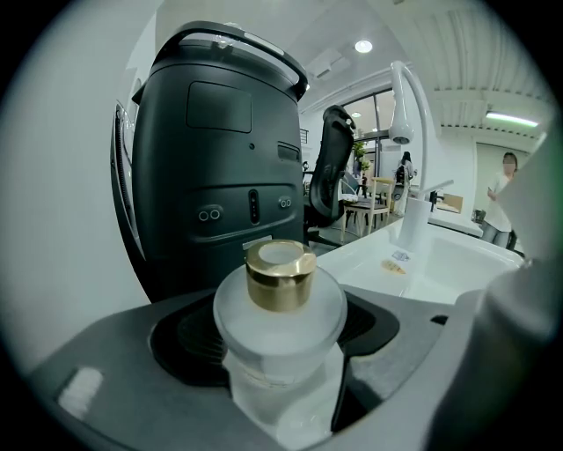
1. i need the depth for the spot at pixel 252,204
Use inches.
13.4 inches
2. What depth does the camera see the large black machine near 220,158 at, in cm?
26.3 centimetres
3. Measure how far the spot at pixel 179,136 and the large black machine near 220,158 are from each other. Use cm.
9.8 centimetres
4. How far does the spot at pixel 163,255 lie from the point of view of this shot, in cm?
23.2 centimetres
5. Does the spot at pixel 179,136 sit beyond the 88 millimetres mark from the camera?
yes
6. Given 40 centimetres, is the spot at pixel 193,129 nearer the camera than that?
yes
